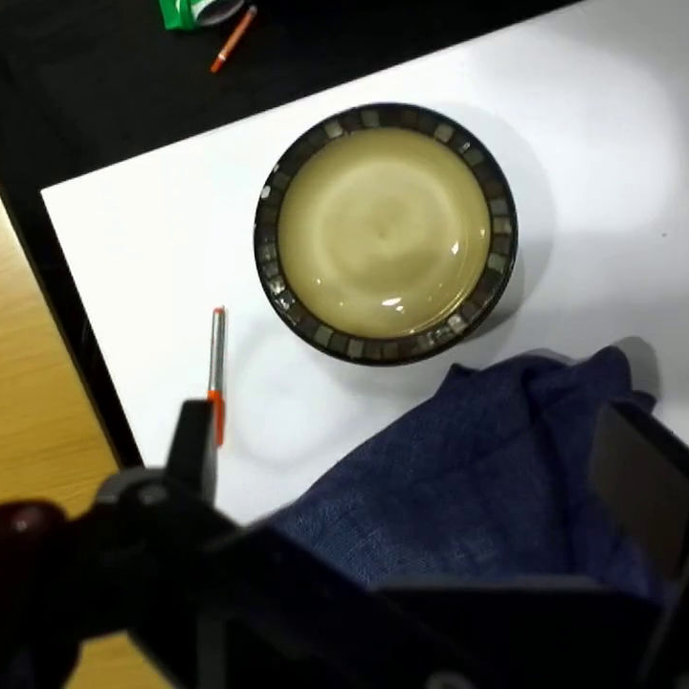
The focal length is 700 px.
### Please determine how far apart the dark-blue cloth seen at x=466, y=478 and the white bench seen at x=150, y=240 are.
34.3 cm

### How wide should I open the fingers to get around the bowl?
20.6 cm

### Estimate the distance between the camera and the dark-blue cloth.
60.1 cm

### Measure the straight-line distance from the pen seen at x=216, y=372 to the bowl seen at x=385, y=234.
19.5 cm

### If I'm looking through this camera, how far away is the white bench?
61.9 cm

